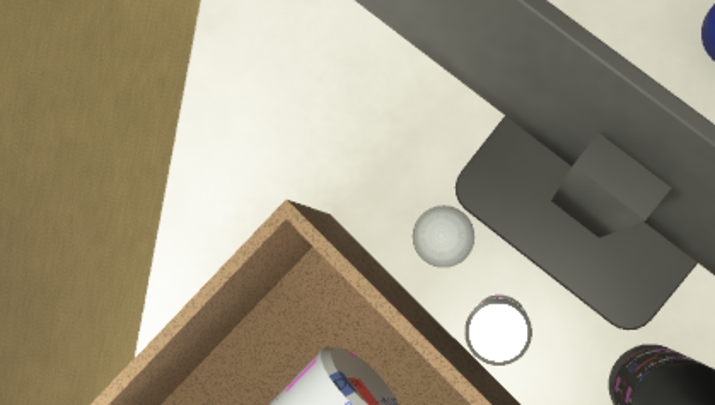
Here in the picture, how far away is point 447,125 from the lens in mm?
839

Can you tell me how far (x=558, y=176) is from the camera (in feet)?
2.651

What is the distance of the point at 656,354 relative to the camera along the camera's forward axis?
2.304 ft

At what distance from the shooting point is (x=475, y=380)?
0.688 m

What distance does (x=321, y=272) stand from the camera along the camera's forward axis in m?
0.845

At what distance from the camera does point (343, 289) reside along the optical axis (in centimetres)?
84.0

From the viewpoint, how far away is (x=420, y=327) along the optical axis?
690mm

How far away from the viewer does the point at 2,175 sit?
1643 millimetres

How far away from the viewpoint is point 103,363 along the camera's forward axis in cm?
158.3

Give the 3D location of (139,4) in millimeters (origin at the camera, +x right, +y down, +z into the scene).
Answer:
(-390, -352, 1624)
